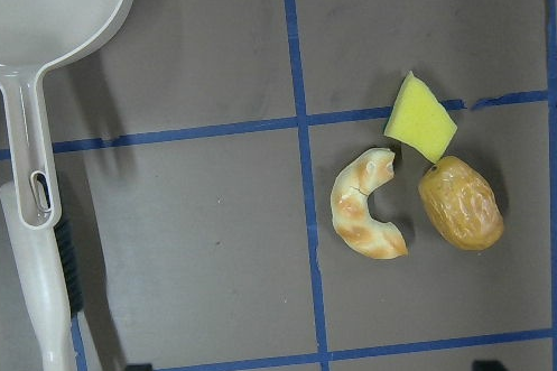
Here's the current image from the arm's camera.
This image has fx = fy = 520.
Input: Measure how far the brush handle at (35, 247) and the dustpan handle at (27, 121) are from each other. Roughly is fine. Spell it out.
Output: One hundred nine millimetres
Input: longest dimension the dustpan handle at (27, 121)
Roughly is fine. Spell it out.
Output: One hundred twenty-six millimetres
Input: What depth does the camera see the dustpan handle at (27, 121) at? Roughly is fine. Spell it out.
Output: Four hundred seventeen millimetres
